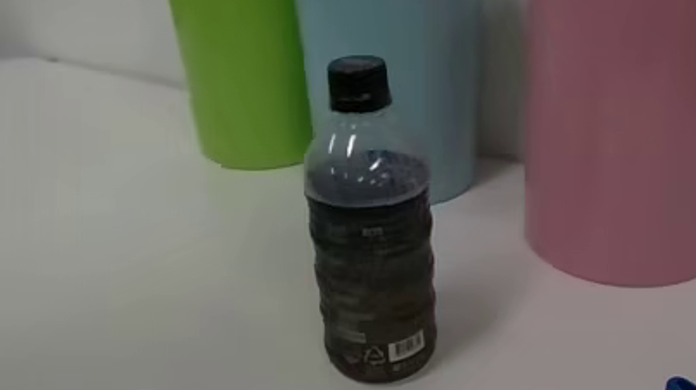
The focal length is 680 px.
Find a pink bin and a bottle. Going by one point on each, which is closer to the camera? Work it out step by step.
Pink bin: pixel (639, 73), depth ≈ 40.8 cm
Bottle: pixel (370, 214), depth ≈ 34.5 cm
Comparison: 34.5 < 40.8
Closer to the camera: bottle
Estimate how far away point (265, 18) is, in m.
0.609
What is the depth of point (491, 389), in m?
0.395
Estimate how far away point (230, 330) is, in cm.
45.3
